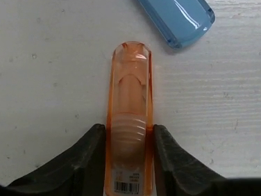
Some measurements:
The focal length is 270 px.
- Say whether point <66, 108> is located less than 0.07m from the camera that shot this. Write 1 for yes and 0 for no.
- 0
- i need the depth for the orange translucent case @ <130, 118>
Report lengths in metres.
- 0.136m
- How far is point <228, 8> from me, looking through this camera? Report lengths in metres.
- 0.140m
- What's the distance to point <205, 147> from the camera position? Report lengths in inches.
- 5.8in
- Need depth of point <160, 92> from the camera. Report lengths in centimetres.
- 14.7cm
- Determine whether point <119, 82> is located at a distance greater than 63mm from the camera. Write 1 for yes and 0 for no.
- 1
